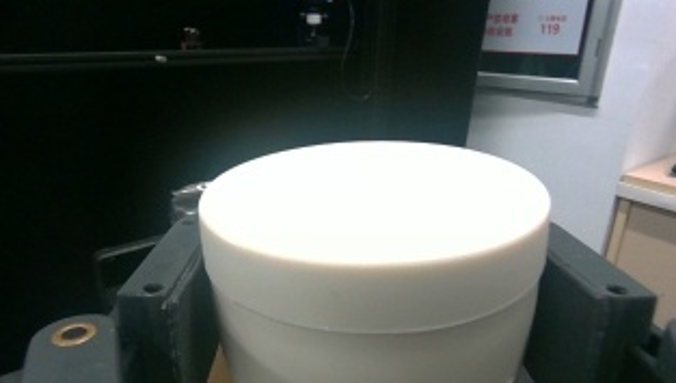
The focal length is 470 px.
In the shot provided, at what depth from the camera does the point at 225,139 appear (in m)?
1.358

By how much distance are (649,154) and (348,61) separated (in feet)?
2.997

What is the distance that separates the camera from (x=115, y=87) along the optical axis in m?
1.145

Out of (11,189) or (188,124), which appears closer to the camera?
(11,189)

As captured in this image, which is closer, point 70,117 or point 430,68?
point 70,117

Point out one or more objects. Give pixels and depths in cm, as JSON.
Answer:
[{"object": "white-lidded jar", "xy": [376, 265], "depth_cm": 5.5}]

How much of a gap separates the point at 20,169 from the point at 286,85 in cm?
74.2

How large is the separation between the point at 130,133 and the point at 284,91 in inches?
18.35

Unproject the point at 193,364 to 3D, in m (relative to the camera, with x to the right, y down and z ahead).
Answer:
(-0.024, 0.028, 0.075)

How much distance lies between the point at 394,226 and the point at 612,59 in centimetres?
141.6

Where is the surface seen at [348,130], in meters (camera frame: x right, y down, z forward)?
(0.034, -0.205, 1.619)

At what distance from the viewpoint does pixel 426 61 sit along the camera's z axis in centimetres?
144.2

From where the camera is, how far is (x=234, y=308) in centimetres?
6.6

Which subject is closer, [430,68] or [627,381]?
[627,381]

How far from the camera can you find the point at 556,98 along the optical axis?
1368 mm

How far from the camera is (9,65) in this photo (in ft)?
3.280

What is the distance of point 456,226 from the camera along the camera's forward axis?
64 millimetres

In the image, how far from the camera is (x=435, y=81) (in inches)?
56.91
